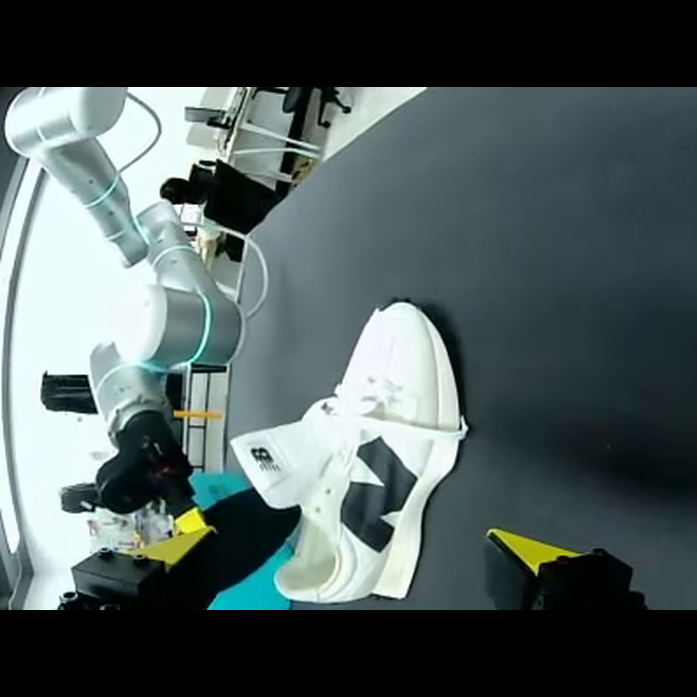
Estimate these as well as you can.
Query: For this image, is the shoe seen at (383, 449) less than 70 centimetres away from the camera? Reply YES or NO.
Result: YES
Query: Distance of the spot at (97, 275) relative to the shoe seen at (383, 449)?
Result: ~333 centimetres
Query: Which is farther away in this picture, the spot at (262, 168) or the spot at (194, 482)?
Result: The spot at (262, 168), I'd say.
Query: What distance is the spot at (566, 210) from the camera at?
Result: That's 22 centimetres.
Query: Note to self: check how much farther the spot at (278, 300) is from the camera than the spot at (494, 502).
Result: Approximately 49 centimetres.
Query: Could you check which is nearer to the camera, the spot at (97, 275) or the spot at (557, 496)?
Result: the spot at (557, 496)
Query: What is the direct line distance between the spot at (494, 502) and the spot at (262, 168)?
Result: It comes to 369 centimetres.
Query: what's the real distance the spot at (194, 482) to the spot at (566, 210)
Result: Approximately 86 centimetres.
